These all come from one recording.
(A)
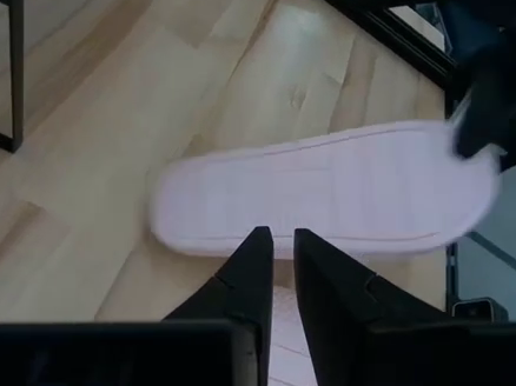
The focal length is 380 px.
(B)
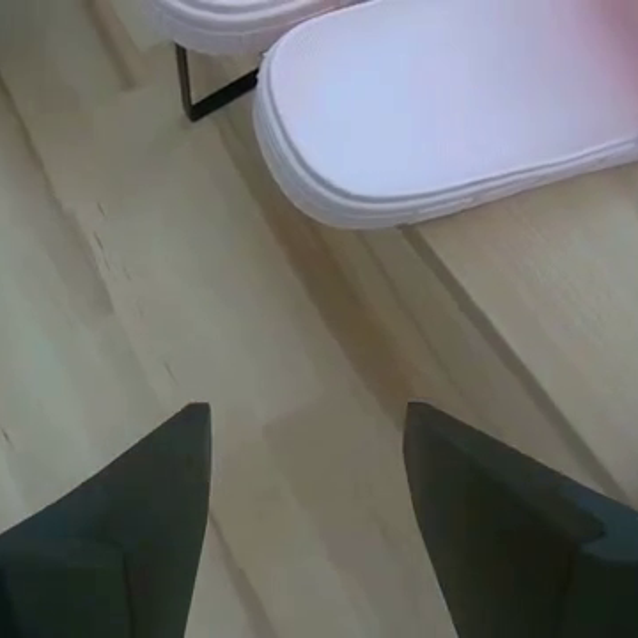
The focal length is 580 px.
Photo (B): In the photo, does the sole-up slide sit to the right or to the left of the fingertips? Right
